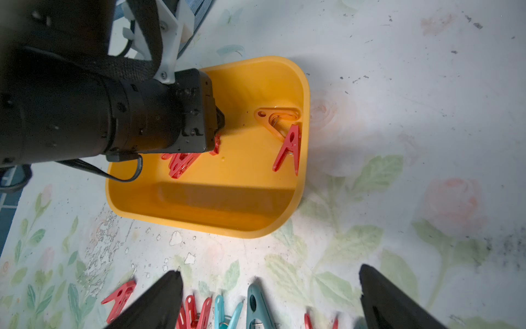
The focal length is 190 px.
What's the approach distance from the fingertips to the glossy round-cornered storage box at pixel 199,207 in centimeters? Roughly is fine.
=> 14cm
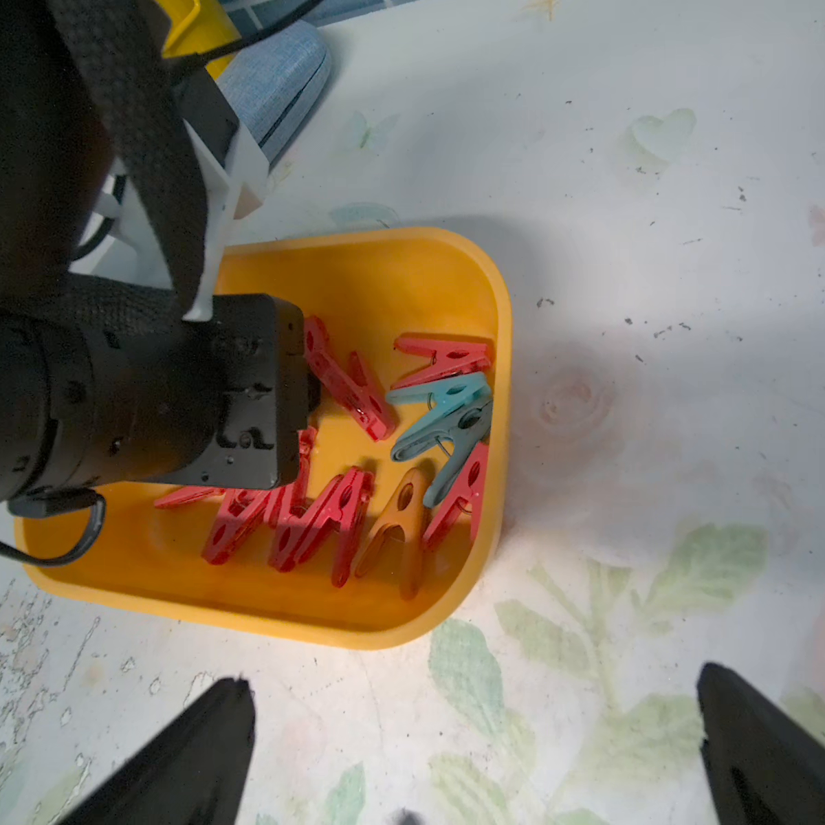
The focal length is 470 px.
What's the approach distance from the fingertips to the slanted red clothespin at pixel 350,389 in centimeters? Roughly is fine.
=> 17cm
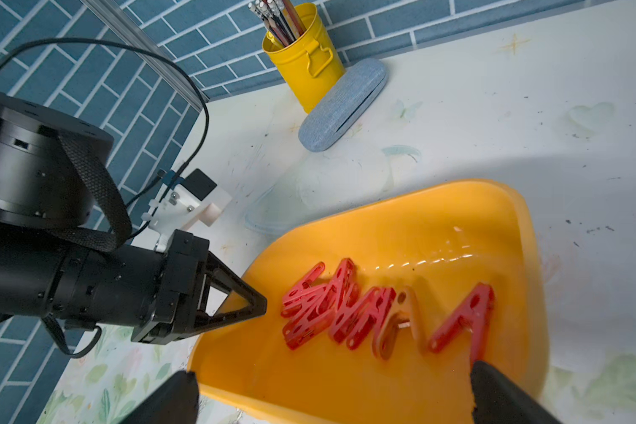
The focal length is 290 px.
What's the approach distance from the fingertips to the yellow pen cup in centimeters? Roughly is fine.
=> 39cm
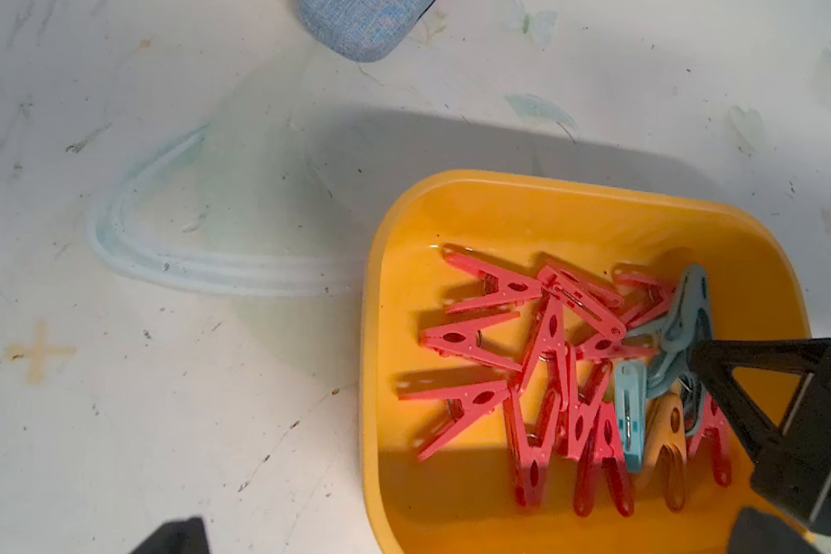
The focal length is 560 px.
What's the approach distance from the fingertips to the red plastic clothespins at pixel 470,345 in centimeters? Roughly is fine.
=> 16cm
